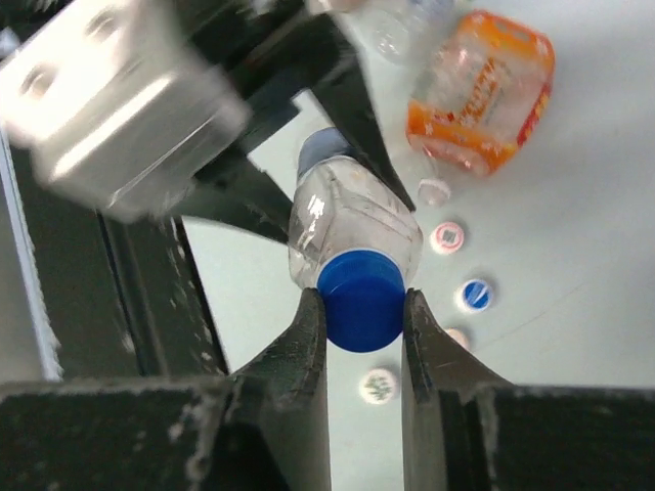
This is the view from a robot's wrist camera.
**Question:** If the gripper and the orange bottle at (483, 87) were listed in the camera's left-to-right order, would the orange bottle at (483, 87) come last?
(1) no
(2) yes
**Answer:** (2)

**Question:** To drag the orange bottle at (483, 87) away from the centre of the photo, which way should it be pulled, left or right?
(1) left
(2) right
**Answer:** (2)

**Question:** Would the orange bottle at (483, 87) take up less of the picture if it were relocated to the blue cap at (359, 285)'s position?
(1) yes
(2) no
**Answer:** (2)

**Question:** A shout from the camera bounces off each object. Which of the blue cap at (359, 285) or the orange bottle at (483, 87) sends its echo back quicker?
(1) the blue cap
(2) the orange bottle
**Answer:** (1)

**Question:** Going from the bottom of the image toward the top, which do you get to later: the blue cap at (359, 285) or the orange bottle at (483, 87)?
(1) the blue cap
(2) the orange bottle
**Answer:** (2)

